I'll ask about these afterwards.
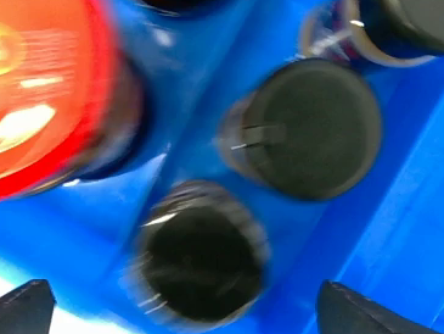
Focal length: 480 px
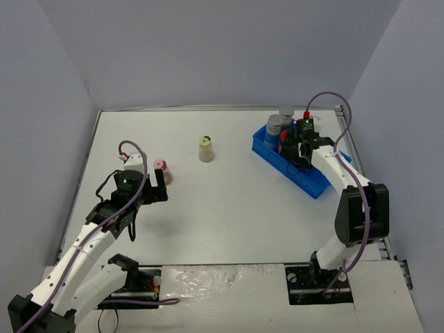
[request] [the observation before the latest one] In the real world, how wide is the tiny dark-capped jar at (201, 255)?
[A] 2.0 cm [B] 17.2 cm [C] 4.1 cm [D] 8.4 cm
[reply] C
